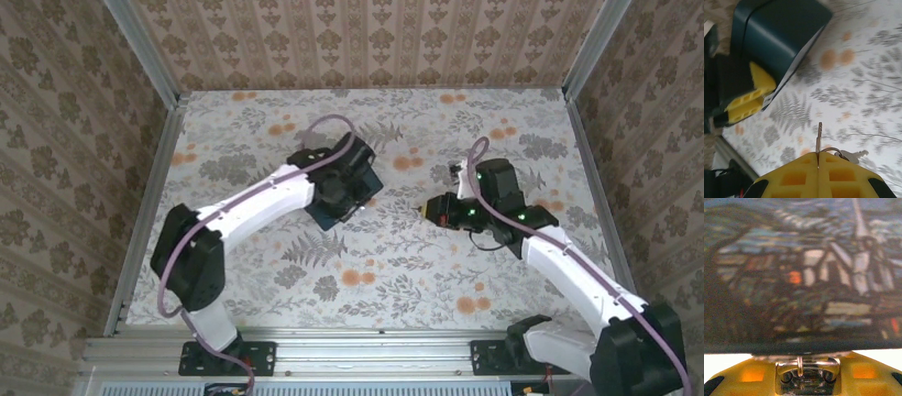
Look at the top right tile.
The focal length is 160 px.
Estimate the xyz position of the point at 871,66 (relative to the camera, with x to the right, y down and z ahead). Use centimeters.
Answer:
(10.2, -4.9, 23.3)

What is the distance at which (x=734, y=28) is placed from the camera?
0.630 ft

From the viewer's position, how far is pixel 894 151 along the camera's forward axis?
0.197m

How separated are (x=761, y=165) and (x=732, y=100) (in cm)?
32.5

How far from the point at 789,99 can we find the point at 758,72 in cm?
19.2

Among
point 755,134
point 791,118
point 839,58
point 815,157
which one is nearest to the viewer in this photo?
point 815,157

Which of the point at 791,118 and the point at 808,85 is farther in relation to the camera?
the point at 791,118

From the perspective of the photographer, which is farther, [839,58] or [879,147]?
[839,58]

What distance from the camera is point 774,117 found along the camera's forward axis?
1.357 ft

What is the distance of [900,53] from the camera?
0.204 m

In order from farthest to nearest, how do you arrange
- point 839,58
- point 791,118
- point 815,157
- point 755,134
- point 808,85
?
point 755,134, point 791,118, point 808,85, point 839,58, point 815,157

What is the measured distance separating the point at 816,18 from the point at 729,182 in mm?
483

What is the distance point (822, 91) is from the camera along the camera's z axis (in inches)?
11.85

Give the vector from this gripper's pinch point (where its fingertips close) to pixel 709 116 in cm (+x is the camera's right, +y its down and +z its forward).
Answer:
(-10.0, -1.8, 7.2)

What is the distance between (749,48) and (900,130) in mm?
215

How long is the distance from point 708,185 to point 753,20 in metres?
0.432

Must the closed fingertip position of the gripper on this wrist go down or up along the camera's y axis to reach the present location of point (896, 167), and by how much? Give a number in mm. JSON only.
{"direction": "down", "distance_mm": 51}

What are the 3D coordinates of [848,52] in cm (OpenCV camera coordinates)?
(7.7, -7.9, 26.8)

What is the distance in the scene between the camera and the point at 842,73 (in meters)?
0.271

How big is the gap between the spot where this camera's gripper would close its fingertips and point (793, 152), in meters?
0.264

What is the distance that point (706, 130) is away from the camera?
0.625 feet

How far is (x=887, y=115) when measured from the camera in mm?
208

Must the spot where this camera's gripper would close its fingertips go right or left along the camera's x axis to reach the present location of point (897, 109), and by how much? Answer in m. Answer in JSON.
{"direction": "right", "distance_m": 0.114}

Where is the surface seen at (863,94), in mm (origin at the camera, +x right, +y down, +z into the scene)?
(92, -7, 238)

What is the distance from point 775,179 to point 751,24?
171 millimetres

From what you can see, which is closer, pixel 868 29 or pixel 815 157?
pixel 815 157

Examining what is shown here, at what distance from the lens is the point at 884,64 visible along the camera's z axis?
219 millimetres
